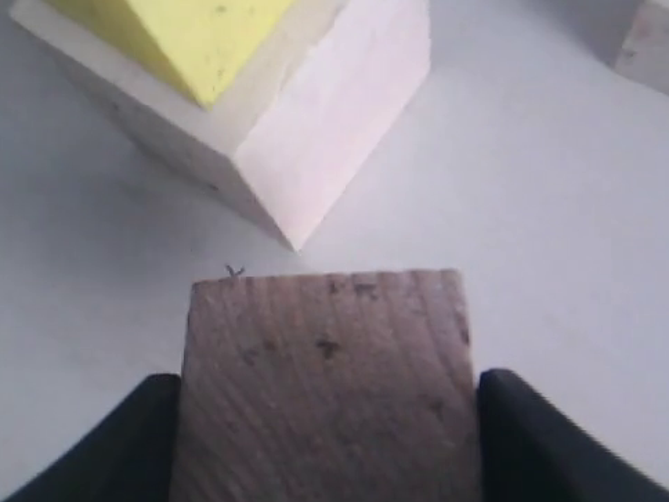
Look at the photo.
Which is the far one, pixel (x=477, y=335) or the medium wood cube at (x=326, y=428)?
pixel (x=477, y=335)
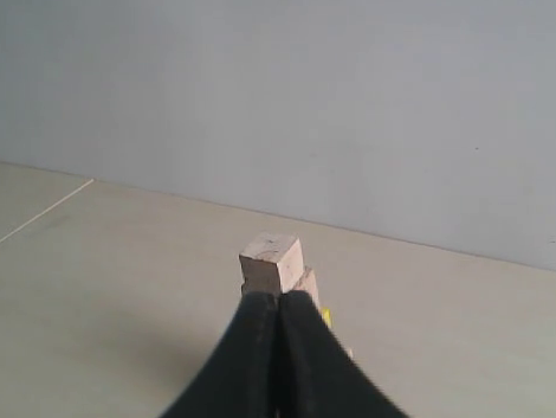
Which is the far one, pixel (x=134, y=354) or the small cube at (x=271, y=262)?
pixel (x=134, y=354)
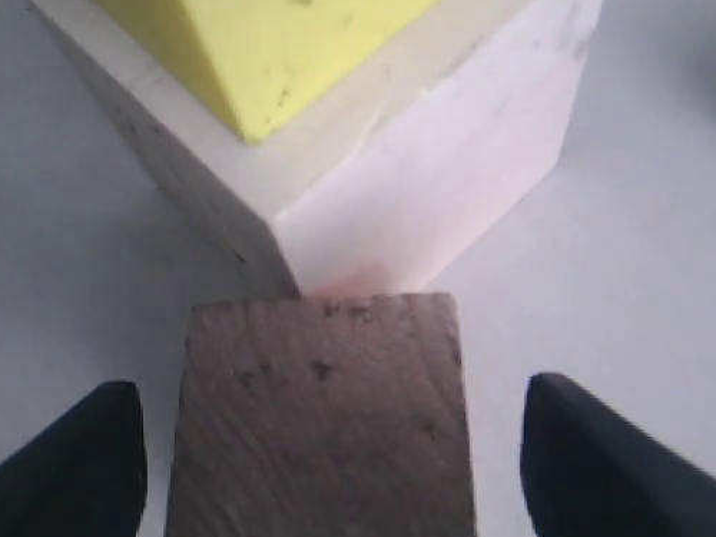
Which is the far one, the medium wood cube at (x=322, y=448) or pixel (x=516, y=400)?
pixel (x=516, y=400)
